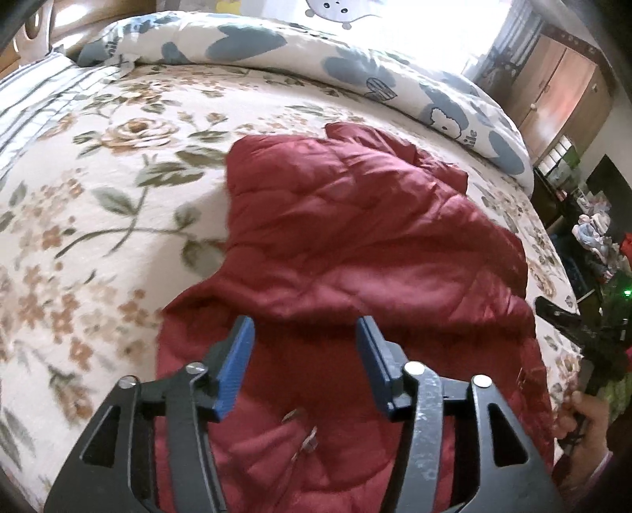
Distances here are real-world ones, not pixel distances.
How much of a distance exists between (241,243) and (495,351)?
0.286 m

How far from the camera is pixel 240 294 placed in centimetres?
14.6

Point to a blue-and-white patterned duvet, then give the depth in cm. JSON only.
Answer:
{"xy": [277, 51], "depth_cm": 48.1}

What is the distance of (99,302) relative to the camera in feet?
0.507

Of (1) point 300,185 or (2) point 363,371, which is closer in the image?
(2) point 363,371

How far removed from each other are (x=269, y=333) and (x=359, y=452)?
0.106 m

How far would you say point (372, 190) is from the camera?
17.5 centimetres

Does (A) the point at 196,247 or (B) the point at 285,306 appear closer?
(B) the point at 285,306

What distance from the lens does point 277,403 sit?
5.16 inches

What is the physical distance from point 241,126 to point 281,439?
0.397m

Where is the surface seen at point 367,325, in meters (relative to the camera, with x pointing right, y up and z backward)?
(0.028, -0.030, -0.103)

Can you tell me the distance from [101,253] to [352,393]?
0.250 m

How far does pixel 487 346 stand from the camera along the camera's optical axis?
0.643 ft

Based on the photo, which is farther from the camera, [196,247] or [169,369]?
[196,247]

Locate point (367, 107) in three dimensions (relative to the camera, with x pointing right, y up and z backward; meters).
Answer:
(0.176, 0.418, -0.565)

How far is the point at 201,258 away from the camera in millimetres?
211

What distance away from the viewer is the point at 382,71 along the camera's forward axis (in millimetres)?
537

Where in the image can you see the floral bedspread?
(99, 178)

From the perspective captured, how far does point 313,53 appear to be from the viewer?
495 millimetres

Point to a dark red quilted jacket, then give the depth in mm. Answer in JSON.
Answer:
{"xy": [356, 237], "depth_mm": 169}
